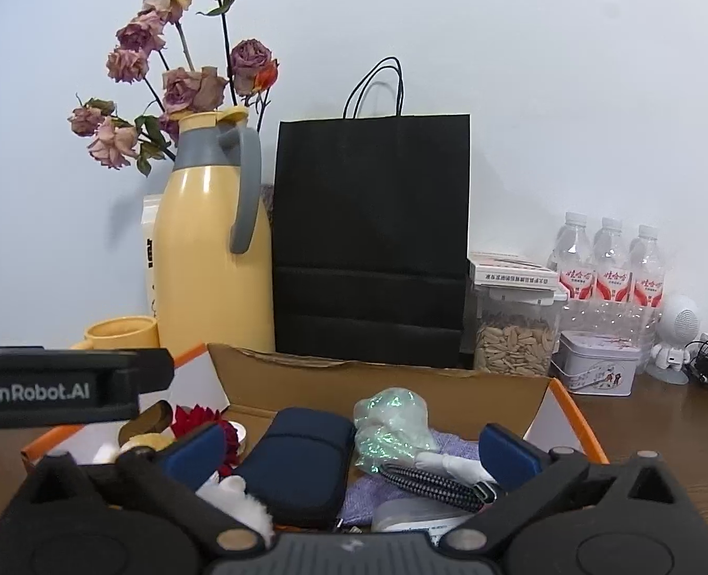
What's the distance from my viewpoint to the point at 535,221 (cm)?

52.8 centimeters

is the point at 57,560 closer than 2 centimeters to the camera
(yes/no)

No

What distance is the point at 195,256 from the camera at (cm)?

36.9 centimeters

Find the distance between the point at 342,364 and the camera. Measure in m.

0.330 meters

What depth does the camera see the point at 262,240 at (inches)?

16.1 inches

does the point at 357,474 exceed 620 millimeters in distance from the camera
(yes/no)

No

